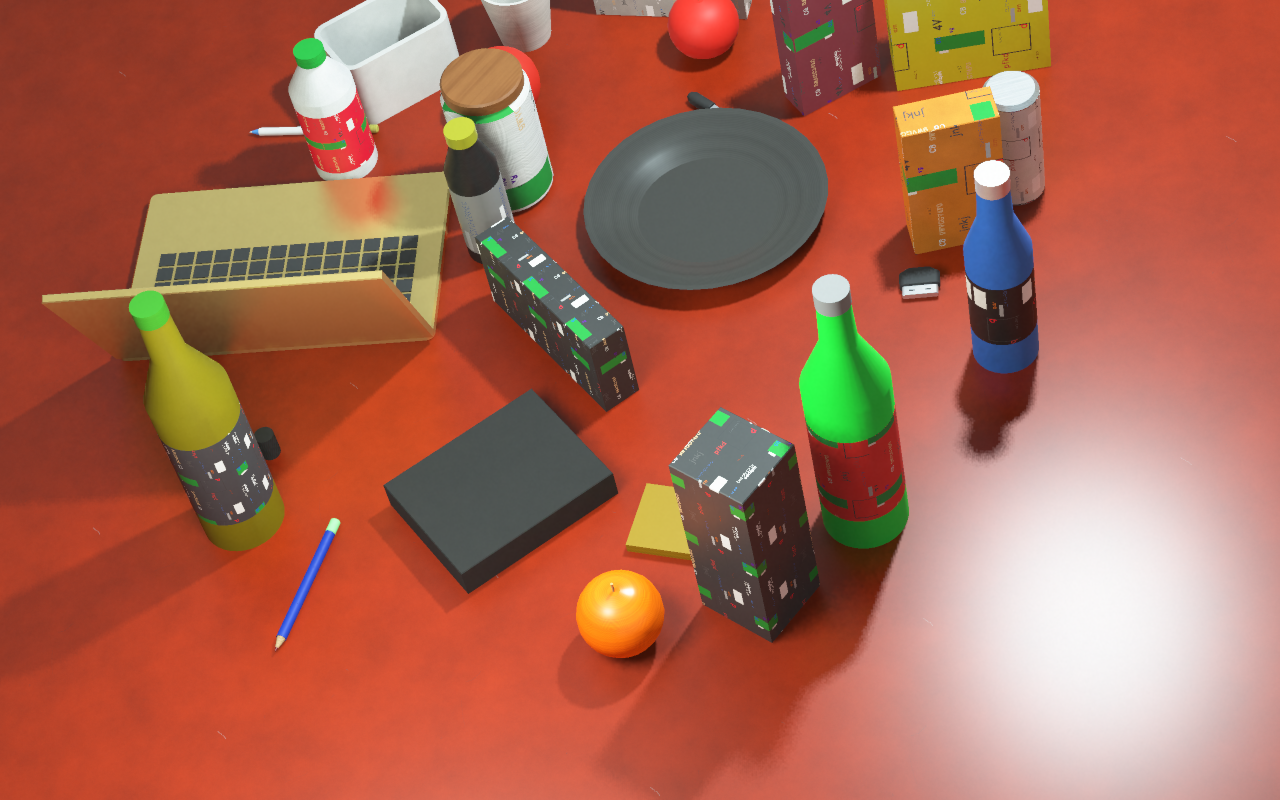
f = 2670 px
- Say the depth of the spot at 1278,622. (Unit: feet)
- Approximately 7.2 ft.
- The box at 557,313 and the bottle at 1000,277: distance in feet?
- Approximately 1.3 ft.
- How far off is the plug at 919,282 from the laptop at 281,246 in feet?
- Approximately 2.1 ft.
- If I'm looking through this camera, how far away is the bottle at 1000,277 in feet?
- Approximately 7.6 ft.
